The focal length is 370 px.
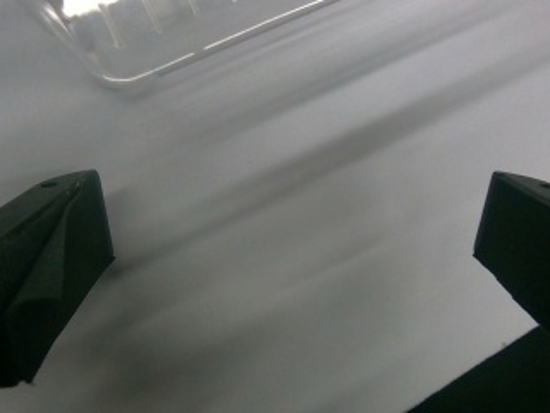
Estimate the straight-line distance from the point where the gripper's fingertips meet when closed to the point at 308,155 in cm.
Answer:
1.1

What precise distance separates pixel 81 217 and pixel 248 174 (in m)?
0.045

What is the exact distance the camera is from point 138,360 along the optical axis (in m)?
0.102

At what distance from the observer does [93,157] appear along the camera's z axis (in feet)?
0.311

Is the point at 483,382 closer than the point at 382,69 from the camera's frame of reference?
No

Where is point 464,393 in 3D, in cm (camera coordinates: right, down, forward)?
(6.6, 6.5, 12.9)

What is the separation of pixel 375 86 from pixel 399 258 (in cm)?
5.3

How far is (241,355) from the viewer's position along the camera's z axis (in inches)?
4.28

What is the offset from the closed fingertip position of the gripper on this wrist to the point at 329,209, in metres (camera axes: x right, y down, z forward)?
(0.011, 0.005, 0.003)

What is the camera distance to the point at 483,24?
0.117 metres

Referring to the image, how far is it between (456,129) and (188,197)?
0.086 meters

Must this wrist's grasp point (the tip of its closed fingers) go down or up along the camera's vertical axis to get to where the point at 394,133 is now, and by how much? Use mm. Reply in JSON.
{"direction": "up", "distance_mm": 18}

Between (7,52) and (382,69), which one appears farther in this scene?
(382,69)

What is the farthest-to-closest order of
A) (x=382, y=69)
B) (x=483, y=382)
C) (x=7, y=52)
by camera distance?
1. (x=483, y=382)
2. (x=382, y=69)
3. (x=7, y=52)

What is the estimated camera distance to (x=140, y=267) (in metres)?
0.100

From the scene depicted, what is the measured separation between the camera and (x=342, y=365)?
0.117 m

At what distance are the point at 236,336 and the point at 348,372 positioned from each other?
0.126 feet

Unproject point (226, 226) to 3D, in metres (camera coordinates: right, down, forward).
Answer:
(-0.014, 0.006, 0.104)

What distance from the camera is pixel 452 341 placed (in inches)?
4.95

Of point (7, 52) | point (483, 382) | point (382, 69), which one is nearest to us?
point (7, 52)

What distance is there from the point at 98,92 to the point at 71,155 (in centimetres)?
1.7

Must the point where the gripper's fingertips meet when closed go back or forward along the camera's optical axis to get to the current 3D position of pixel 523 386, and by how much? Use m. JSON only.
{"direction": "forward", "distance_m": 0.027}

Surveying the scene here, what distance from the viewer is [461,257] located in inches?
4.84

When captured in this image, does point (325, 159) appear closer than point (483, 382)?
Yes

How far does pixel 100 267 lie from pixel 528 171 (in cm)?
13.6

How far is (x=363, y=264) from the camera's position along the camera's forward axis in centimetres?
11.5

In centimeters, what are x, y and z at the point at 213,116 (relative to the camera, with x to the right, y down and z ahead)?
(-1.6, -2.4, 10.1)
